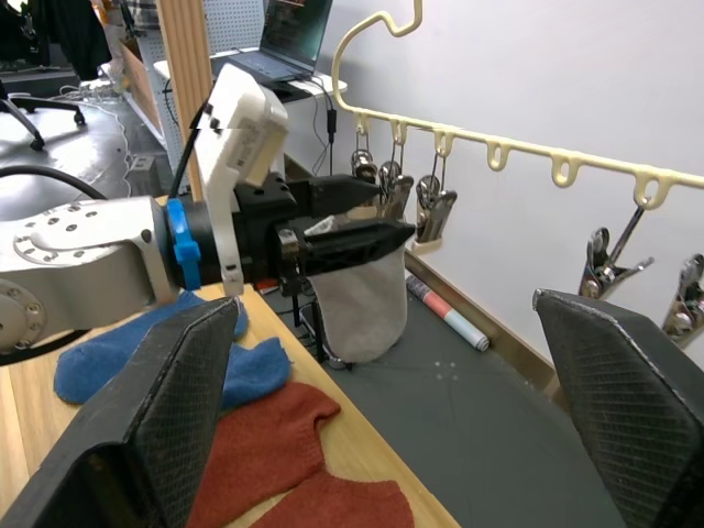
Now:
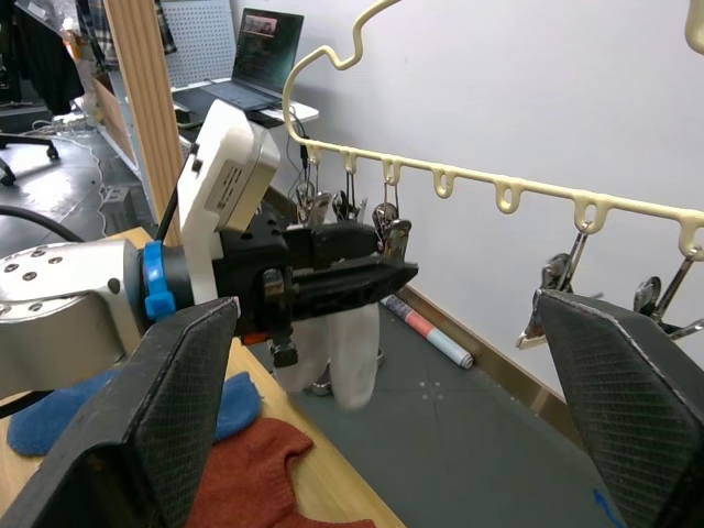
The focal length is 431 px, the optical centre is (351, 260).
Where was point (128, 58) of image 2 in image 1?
[170, 23]
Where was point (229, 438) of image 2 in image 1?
[260, 398]
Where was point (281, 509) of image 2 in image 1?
[309, 467]
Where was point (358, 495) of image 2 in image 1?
[383, 459]
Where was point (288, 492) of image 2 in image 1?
[317, 451]
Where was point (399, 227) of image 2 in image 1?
[446, 198]
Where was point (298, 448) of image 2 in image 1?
[326, 412]
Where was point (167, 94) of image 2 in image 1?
[206, 60]
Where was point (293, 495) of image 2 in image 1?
[321, 454]
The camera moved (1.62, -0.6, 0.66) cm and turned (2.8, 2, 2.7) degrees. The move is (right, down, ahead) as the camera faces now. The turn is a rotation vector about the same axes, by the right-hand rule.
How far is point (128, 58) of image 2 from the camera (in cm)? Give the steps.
Match in image 1: (170, 23)
Lens distortion: small
Corrected for the turn = (170, 23) rotated by (-2.8, -2, -2.7) degrees = (146, 55)
Parallax in x = 146 - 128 = 18 px
Pixels from centre = 146 - 351 = -205 px
Depth = (focal length × move right - pixels from centre × move ahead) / parallax = (431 × 1.62 - (-205) × 0.66) / 18 = (698.22 - (-135.3)) / 18 = 833.52 / 18 = 46.3 cm
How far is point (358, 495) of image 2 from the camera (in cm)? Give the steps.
Match in image 1: (383, 459)
Lens distortion: small
Corrected for the turn = (383, 459) rotated by (-2.8, -2, -2.7) degrees = (379, 483)
Parallax in x = 379 - 358 = 21 px
Pixels from centre = 379 - 351 = 28 px
Depth = (focal length × move right - pixels from centre × move ahead) / parallax = (431 × 1.62 - 28 × 0.66) / 21 = (698.22 - 18.48) / 21 = 679.74 / 21 = 32.4 cm
